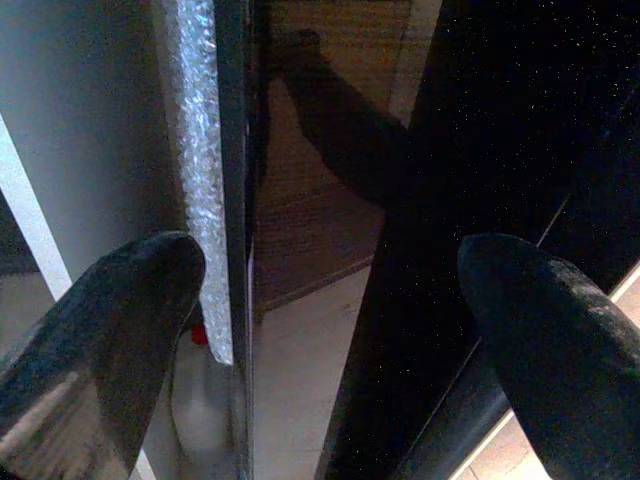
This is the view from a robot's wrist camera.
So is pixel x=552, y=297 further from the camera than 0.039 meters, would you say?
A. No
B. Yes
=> B
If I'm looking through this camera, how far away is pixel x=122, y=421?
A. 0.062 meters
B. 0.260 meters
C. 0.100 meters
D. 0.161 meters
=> A
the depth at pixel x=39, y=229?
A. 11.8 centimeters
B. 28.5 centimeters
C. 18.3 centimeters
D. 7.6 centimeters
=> B
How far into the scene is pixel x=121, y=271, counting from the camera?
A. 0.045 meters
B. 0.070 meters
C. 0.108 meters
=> B
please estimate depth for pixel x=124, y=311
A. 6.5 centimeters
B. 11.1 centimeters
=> A
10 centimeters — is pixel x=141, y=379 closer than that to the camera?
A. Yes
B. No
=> A
